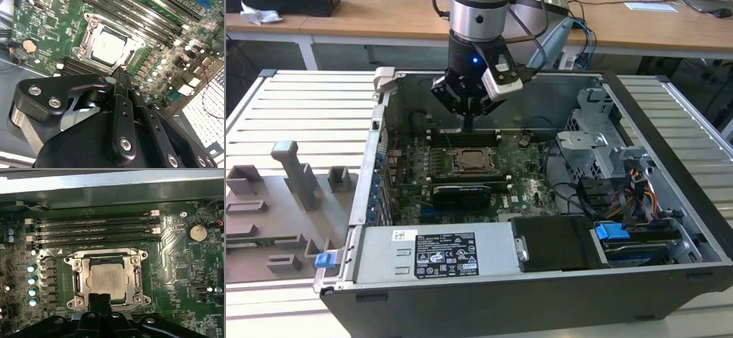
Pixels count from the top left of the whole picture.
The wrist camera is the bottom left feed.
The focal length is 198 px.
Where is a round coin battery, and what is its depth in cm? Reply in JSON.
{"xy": [197, 232], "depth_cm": 23.5}
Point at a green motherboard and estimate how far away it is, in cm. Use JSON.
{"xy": [176, 248], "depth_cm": 24.1}
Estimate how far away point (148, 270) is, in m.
0.242
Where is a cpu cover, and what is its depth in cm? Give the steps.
Position in the image: (79, 272)
Edge pixels: (72, 283), (141, 278)
Apparent size = √((141 − 72)² + (283 − 278)²) = 69 px
Physical size ≈ 8.2 cm
Distance from the camera = focal length × physical size ÷ apparent size = 198 × 8.2 ÷ 69 = 23.5 cm
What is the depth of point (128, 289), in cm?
23.4
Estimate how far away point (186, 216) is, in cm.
24.2
